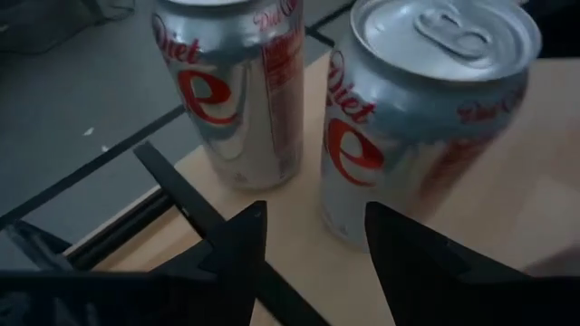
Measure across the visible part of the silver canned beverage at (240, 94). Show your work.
Physical span ≈ 6.0 cm
Edge pixels: (180, 94), (302, 94)
Span in the image = 302 − 180 = 122 px
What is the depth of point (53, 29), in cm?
207.0
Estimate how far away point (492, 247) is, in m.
0.17
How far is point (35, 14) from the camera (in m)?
2.17
